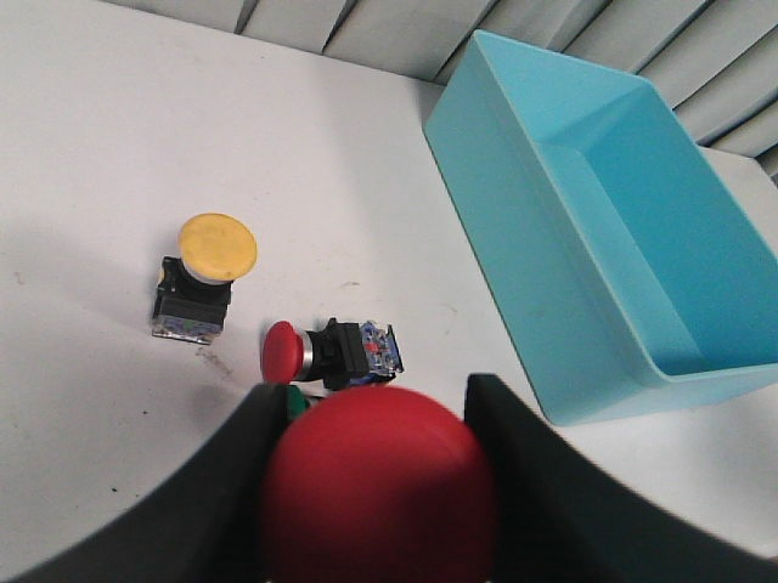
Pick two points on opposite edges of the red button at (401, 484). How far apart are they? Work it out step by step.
Real span ≈ 3.5 cm
Edges: (264, 484), (491, 484)
Span in the image = 491 - 264 = 227 px
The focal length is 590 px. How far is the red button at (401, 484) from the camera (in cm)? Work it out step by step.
Depth = focal length × real span / span in the image = 590 × 3.5 / 227 = 9.1 cm
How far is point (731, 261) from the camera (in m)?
0.51
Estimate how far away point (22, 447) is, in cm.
25.9
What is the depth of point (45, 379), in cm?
27.8
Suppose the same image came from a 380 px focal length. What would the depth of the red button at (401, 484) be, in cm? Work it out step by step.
Depth = focal length × real span / span in the image = 380 × 3.5 / 227 = 5.9 cm
